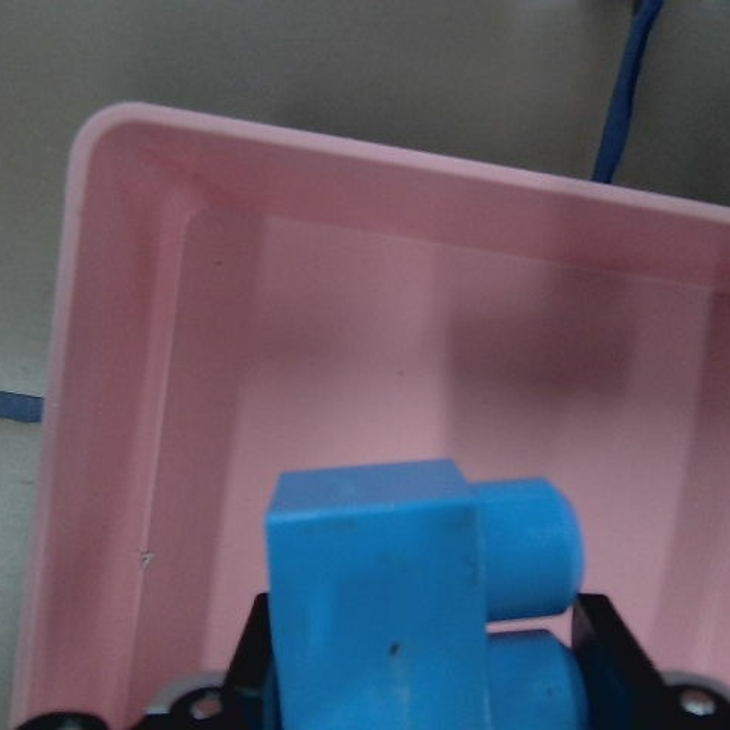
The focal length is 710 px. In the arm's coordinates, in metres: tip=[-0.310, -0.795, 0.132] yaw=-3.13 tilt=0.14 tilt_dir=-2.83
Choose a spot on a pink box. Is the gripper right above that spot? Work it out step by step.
Pink box: at (285, 300)
Going straight down, the gripper lands at: (440, 620)
Offset right in the image ≈ -0.034 m
Offset up in the image ≈ 0.076 m
Image right, in the arm's axes = (cos(yaw), sin(yaw)) = (cos(-3.13), sin(-3.13)) = (-1.000, -0.012)
Image up, in the arm's axes = (-sin(yaw), cos(yaw)) = (0.012, -1.000)
Move = offset right * image right + offset up * image up = -0.034 * (-1.000, -0.012) + 0.076 * (0.012, -1.000) = (0.035, -0.076) m
Goal = tip + move = (-0.310, -0.795) + (0.035, -0.076) = (-0.275, -0.871) m
Length of the move = sqrt(0.035^2 + (-0.076)^2) = 0.084 m
Lined up (within 0.02 m)? 0.084 >= 0.02, so no
